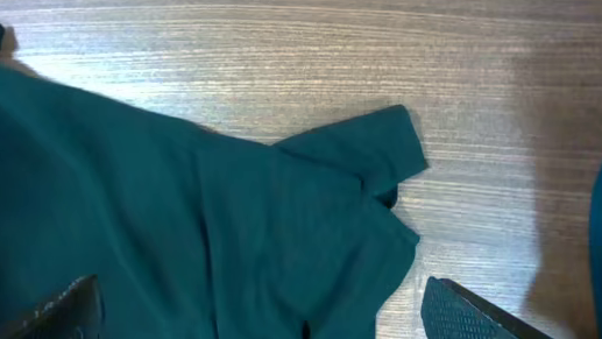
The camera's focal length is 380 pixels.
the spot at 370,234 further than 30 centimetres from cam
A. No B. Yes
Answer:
A
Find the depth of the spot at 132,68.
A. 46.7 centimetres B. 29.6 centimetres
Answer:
B
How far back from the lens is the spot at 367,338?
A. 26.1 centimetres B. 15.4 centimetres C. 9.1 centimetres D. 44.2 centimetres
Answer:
A
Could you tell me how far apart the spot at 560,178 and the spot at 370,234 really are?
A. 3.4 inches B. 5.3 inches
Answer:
B
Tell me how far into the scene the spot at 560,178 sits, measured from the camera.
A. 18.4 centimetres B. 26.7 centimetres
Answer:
B
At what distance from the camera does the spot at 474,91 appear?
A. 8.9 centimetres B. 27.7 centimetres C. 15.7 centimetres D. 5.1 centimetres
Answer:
B
